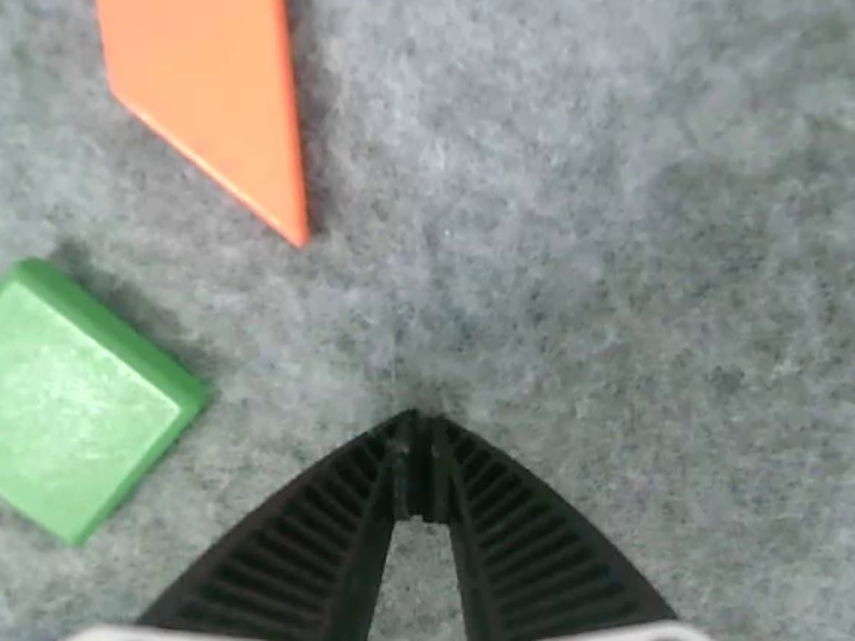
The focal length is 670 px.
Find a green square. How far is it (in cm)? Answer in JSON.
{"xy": [86, 402], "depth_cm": 10.8}
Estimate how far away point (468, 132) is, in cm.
11.1
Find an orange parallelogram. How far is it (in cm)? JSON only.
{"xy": [198, 57], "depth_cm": 9.8}
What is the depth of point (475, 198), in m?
0.11
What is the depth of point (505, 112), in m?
0.11
